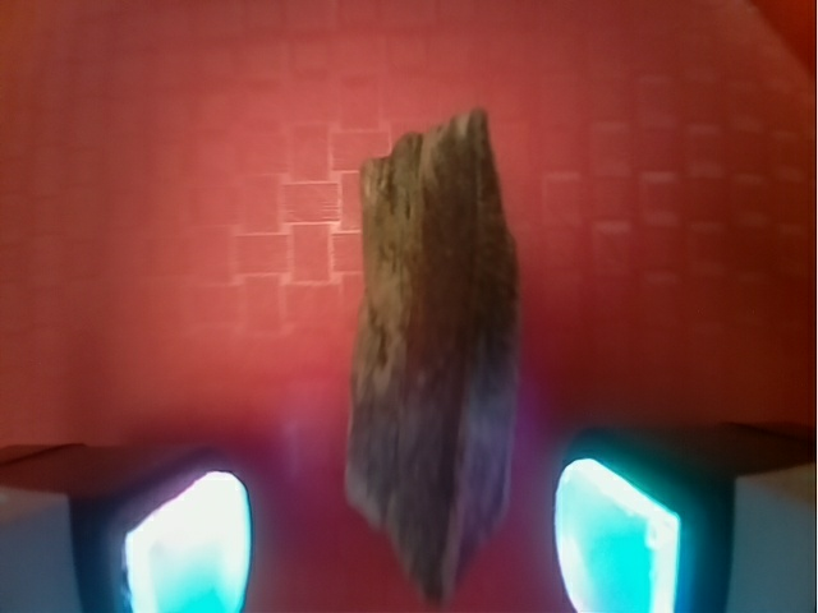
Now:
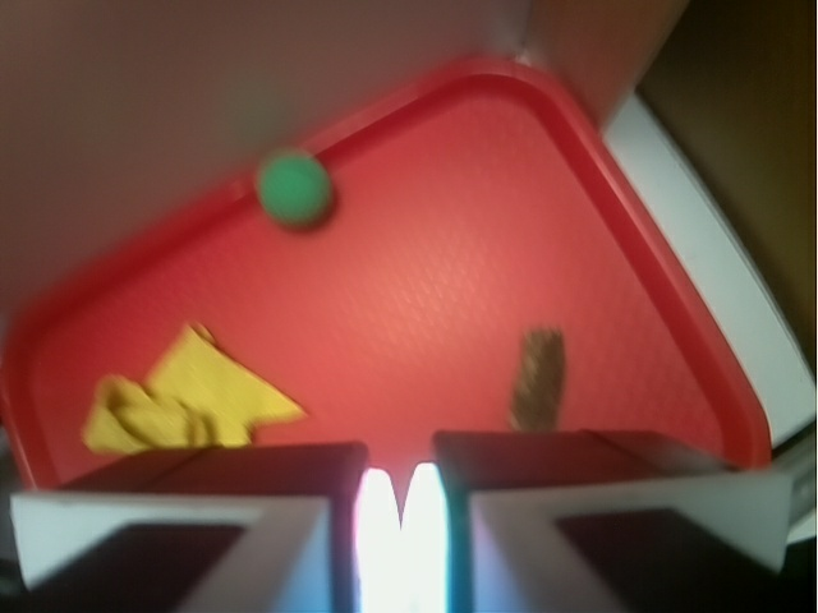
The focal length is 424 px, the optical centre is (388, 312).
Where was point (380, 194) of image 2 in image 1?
out of view
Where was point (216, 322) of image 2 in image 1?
out of view
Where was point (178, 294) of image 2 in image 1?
out of view
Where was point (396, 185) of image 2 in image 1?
out of view
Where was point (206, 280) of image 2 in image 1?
out of view
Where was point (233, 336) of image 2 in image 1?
out of view
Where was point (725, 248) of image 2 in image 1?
out of view
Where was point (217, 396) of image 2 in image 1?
out of view
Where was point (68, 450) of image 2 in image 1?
out of view
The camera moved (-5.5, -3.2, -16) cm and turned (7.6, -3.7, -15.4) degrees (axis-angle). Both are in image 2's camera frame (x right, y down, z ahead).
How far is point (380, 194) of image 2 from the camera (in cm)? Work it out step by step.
Match in image 1: out of view, so can't triangulate
Depth by eye ≈ 23.6 cm
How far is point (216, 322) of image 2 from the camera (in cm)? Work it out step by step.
Match in image 1: out of view, so can't triangulate
Depth by eye ≈ 23.8 cm
